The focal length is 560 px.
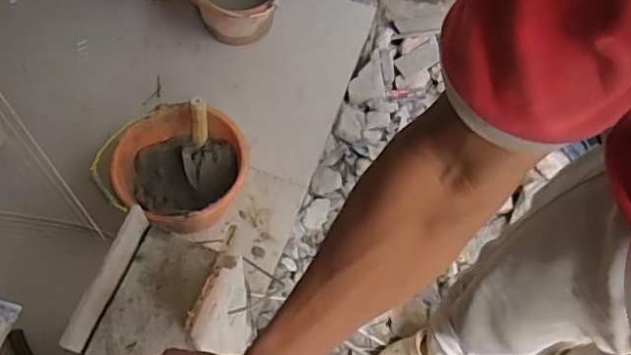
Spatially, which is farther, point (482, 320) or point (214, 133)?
point (214, 133)

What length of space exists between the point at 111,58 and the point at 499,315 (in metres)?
1.248

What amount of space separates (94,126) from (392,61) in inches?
35.26

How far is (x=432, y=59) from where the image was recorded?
66.73 inches

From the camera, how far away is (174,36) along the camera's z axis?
1.658m

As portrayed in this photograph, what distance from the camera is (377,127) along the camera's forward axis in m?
1.600

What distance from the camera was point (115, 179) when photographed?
1.227m

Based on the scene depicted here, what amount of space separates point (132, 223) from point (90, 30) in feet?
3.664

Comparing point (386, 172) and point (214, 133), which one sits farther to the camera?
point (214, 133)

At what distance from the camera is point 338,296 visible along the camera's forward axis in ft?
1.371

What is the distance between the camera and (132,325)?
681mm

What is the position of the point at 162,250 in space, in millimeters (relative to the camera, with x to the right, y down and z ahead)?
(-195, 93, 715)

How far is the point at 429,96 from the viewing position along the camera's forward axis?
1.636 meters

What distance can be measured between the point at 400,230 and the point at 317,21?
4.740ft

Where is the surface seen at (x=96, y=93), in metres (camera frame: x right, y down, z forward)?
(-0.613, -0.235, 1.527)

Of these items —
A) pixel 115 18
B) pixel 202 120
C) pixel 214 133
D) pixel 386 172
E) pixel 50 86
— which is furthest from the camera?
pixel 115 18

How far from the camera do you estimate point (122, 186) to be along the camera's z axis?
124.5 centimetres

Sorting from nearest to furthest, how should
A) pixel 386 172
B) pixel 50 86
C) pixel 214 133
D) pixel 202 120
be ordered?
pixel 386 172 → pixel 202 120 → pixel 214 133 → pixel 50 86

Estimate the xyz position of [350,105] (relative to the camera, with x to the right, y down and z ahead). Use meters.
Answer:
(0.101, -0.212, 1.646)

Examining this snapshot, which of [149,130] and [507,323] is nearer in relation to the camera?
[507,323]

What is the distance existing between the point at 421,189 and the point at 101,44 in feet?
4.694

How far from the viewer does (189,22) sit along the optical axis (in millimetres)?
1708

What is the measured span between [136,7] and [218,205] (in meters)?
0.870
